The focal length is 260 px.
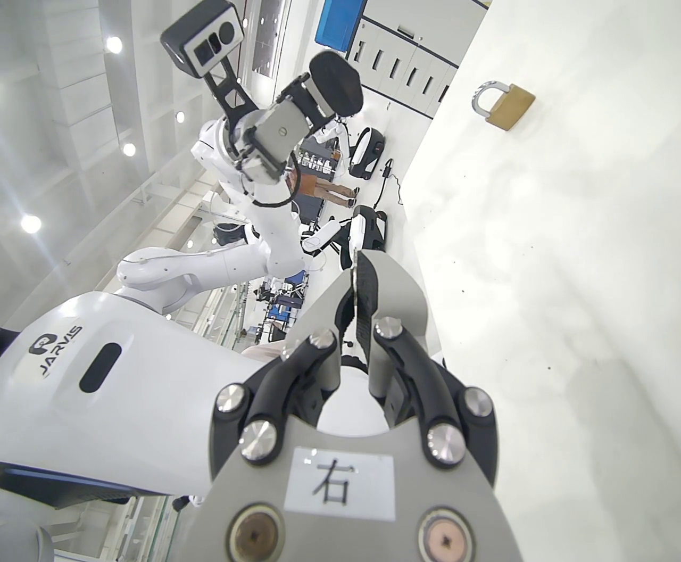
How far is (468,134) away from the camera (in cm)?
38.9

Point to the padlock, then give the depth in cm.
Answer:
(506,106), 28.7 cm

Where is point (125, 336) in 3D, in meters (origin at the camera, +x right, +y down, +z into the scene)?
(-0.335, 0.107, 0.366)

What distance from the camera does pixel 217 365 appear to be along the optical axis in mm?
422

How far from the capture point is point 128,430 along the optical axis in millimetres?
310

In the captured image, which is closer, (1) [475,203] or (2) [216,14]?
(2) [216,14]

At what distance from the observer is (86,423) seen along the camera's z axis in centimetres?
28.7

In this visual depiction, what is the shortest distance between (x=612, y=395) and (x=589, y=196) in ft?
0.484

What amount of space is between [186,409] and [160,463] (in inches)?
2.89

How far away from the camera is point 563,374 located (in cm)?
18.2

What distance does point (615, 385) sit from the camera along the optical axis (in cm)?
14.8

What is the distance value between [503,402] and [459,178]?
30.4 cm

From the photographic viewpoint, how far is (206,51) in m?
0.208

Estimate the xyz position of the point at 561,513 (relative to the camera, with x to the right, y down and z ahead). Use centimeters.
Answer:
(14.7, 16.9, 15.3)

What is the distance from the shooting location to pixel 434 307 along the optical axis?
1.198ft

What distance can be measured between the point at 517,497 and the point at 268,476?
0.241m

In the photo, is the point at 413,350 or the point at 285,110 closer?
the point at 413,350

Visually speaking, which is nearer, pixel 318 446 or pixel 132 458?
pixel 318 446
